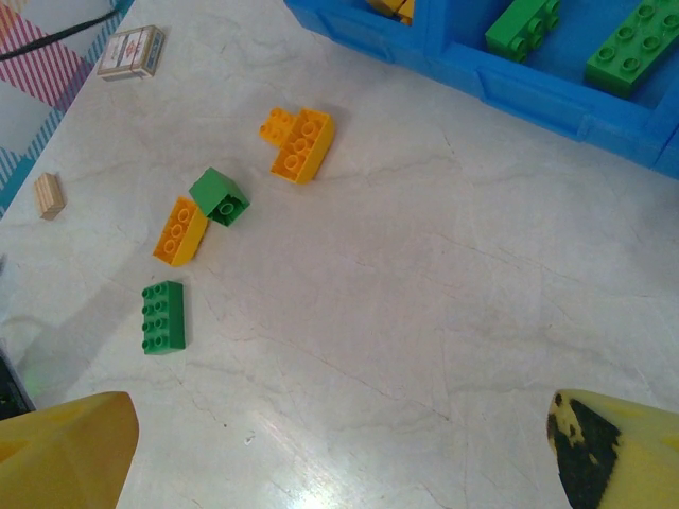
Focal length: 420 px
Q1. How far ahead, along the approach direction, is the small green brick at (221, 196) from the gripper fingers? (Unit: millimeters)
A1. Moving straight along its axis, the tool tip reaches the level of the small green brick at (221, 196) after 282 mm.

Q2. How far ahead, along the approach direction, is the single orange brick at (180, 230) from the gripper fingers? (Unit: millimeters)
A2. Moving straight along its axis, the tool tip reaches the level of the single orange brick at (180, 230) after 302 mm.

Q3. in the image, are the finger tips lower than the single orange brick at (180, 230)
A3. Yes.

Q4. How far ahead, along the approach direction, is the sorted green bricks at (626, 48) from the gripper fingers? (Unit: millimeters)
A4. Moving straight along its axis, the tool tip reaches the level of the sorted green bricks at (626, 48) after 222 mm.

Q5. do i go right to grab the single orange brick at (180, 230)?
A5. No

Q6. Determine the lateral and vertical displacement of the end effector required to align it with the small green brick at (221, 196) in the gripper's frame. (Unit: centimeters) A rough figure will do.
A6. Aligning the claw with the small green brick at (221, 196) in the gripper's own frame takes 10 cm left and 4 cm down.

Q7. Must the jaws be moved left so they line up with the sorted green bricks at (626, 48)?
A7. No

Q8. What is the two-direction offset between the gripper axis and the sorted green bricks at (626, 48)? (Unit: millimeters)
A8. To center the sorted green bricks at (626, 48) on the tool axis, the gripper moves 180 mm right and 75 mm up.

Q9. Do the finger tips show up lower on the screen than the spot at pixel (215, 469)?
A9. No.

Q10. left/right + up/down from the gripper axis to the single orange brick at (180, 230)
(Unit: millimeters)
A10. In the gripper's frame, pointing the fingers straight at the single orange brick at (180, 230) calls for a shift of 151 mm left and 83 mm down.

